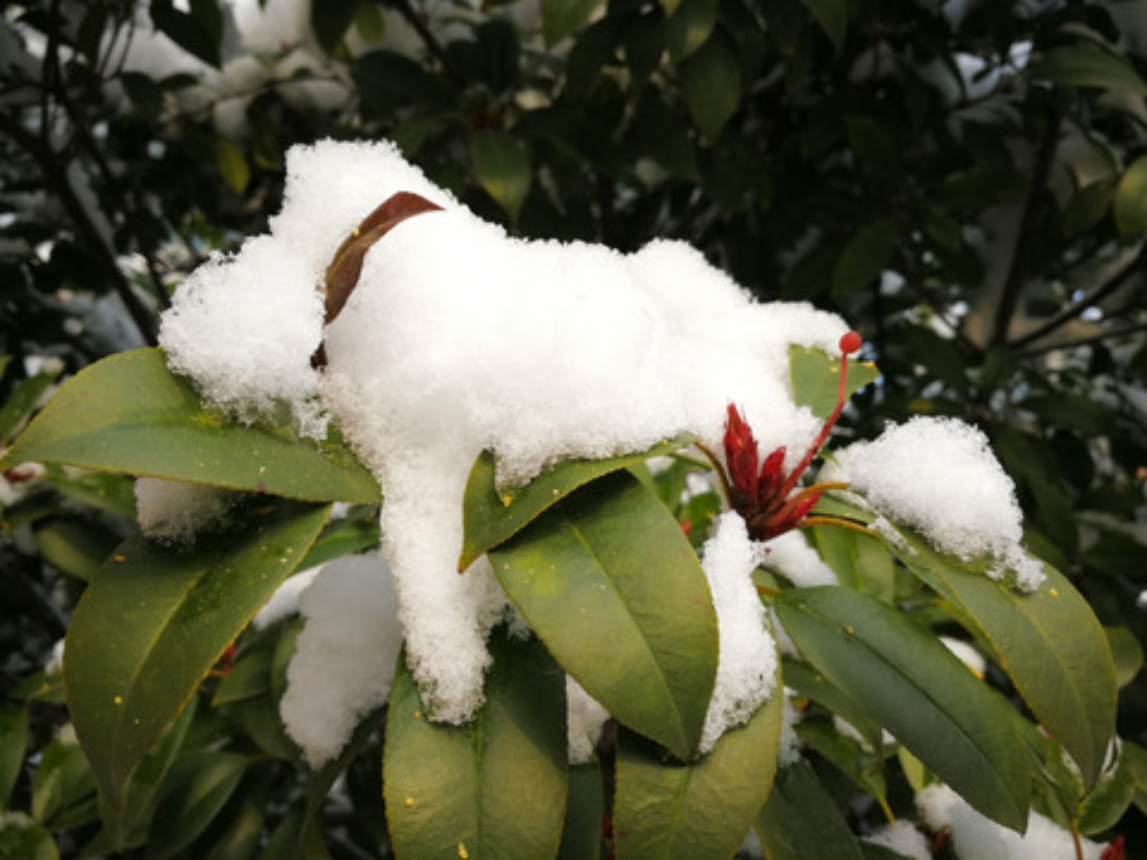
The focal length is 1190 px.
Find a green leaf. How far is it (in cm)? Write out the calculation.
Location: (168, 629)
Edge pixels: (77, 734), (283, 502)
Apparent size = √((283 − 77)² + (734 − 502)²) = 310 px
True size ≈ 6.0 cm
Distance from the camera = focal length × true size / apparent size = 1190 × 6.0 / 310 = 23.0 cm
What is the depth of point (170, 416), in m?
0.230
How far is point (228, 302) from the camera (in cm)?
24.3
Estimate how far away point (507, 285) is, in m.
0.262
